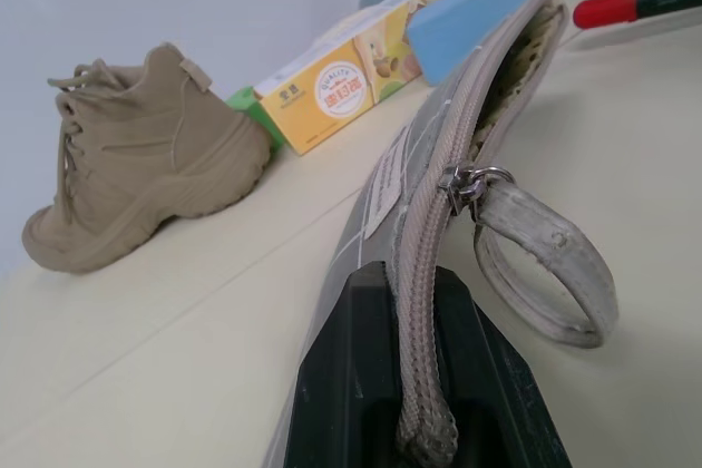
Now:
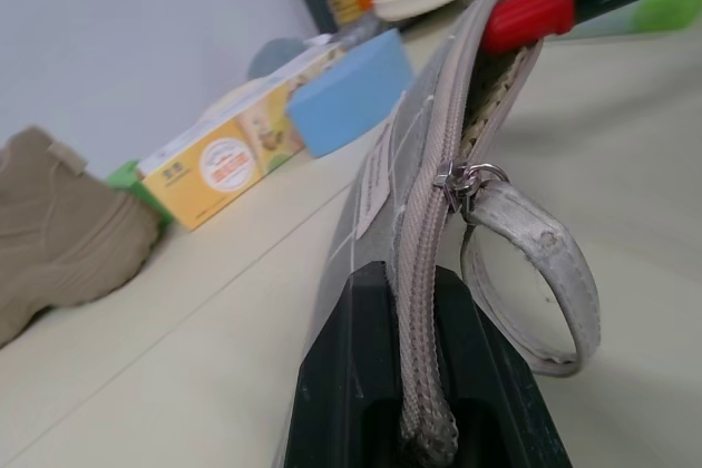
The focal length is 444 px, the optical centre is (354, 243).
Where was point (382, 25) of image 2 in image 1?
out of view
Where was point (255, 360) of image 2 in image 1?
hidden
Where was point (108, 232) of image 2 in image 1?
[227, 149]
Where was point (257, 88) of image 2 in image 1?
[375, 11]
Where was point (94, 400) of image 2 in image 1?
[214, 295]
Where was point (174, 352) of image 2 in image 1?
[287, 259]
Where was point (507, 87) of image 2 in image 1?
moved
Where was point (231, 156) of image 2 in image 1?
[345, 81]
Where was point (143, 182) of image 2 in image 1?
[260, 102]
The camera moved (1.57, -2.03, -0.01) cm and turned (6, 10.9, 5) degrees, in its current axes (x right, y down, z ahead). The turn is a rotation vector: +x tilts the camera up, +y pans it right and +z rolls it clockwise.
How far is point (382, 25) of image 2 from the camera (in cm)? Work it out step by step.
In image 1: out of view, so can't triangulate
Estimated depth ~ 54.0 cm
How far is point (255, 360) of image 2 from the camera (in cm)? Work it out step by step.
In image 1: hidden, so can't triangulate
Estimated depth ~ 21.2 cm
